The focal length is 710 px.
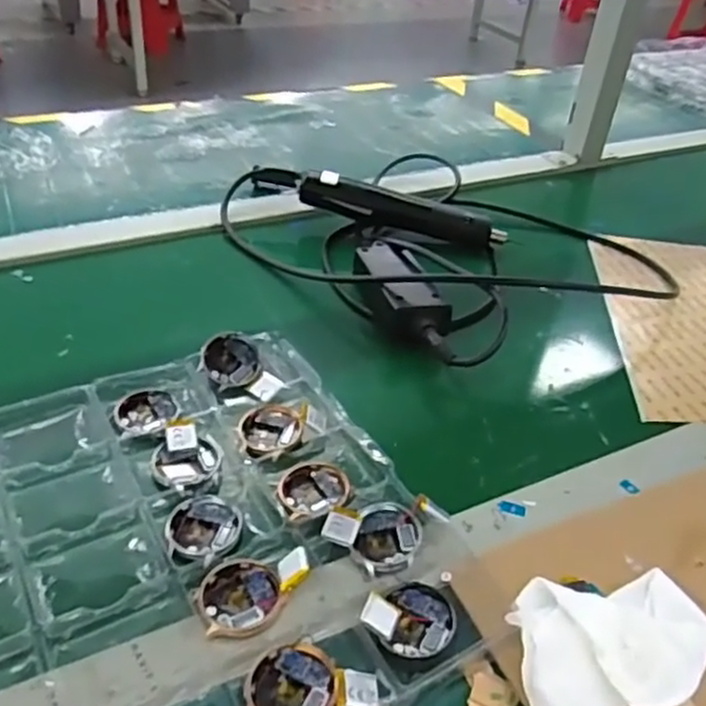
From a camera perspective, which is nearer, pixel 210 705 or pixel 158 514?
pixel 210 705

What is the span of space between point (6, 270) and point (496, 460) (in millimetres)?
455

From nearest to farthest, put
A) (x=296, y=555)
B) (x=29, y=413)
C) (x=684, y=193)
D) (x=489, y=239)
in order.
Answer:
(x=296, y=555)
(x=29, y=413)
(x=489, y=239)
(x=684, y=193)

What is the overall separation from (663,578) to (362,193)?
1.503 feet

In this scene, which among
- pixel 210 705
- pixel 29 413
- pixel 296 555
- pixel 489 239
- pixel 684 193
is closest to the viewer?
pixel 210 705

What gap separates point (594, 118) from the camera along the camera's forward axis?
88.4cm

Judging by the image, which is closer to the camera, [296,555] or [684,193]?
[296,555]

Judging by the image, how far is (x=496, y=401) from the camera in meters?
0.55

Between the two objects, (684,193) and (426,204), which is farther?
(684,193)

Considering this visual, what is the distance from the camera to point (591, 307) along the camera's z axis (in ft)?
2.21

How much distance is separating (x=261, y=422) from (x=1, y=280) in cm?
29.4

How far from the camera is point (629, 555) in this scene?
1.390 ft

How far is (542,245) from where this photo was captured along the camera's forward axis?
75.0 cm

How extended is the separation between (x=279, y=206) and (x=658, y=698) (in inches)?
22.72

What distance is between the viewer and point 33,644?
0.36 metres

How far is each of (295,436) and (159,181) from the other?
16.27 inches

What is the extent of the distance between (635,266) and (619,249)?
37 millimetres

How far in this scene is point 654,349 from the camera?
62.2 cm

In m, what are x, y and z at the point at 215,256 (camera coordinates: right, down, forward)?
(-0.132, -0.092, 0.681)

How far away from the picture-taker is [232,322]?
0.63 m

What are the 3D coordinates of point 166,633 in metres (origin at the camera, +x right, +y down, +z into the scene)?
(-0.098, 0.148, 0.376)

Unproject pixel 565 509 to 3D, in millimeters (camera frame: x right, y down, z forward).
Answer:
(137, 101, 459)

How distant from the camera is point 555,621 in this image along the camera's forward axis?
376 millimetres
